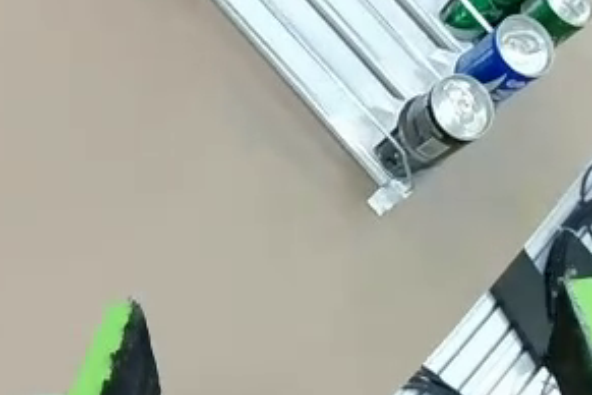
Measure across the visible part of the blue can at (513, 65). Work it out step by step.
Real size ≈ 4.8 cm
Endpoints: (488, 35), (528, 84)
Size in the image = √((528 - 488)² + (84 - 35)²) = 63 px
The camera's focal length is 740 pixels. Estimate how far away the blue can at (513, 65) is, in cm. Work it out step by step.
Distance from the camera = focal length × real size / size in the image = 740 × 4.8 / 63 = 56.4 cm
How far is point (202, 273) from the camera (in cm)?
56.8
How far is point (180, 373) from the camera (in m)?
0.54
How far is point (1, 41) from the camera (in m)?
0.58
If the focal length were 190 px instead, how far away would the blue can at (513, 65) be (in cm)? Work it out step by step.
Distance from the camera = focal length × real size / size in the image = 190 × 4.8 / 63 = 14.5 cm
